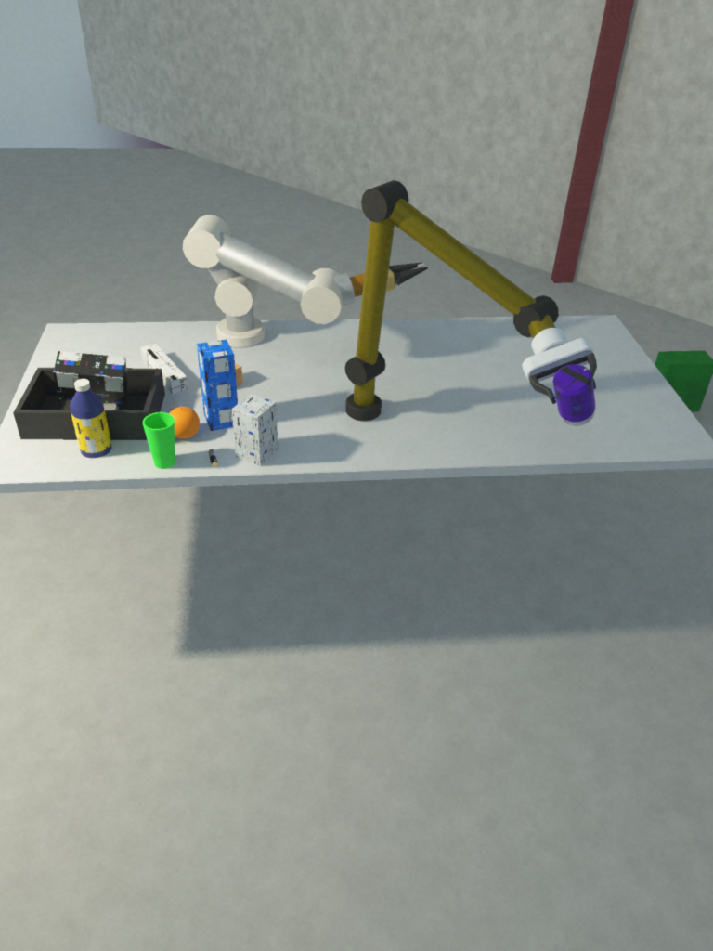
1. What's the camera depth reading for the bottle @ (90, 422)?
5.6 ft
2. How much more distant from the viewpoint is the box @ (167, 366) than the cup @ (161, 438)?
1.1 ft
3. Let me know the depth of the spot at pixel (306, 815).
5.8 ft
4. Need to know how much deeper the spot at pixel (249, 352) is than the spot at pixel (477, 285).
1.7 ft
